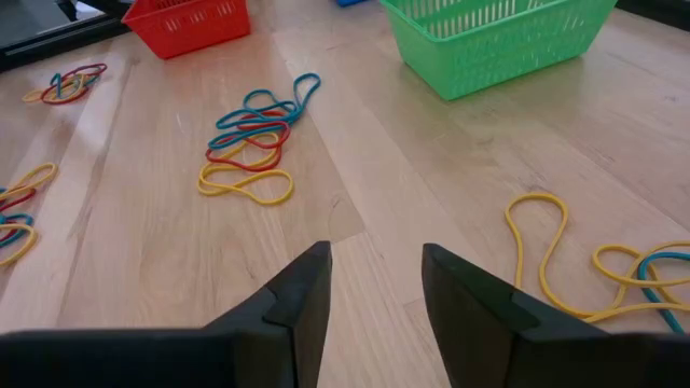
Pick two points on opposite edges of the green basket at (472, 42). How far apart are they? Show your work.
Physical size ~ 14.5 cm
Edges: (399, 50), (585, 50)
Apparent size = 585 - 399 = 186 px
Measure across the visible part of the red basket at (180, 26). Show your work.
Physical size ~ 13.6 cm
Edges: (132, 29), (249, 29)
Apparent size = 249 - 132 = 117 px
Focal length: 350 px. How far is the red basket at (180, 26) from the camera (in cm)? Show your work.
Depth = focal length * physical size / apparent size = 350 * 13.6 / 117 = 40.7 cm
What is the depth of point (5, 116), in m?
0.424
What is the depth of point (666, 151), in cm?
20.1
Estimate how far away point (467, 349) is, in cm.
7.6
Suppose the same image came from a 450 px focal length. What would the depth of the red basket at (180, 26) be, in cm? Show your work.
Depth = focal length * physical size / apparent size = 450 * 13.6 / 117 = 52.3 cm
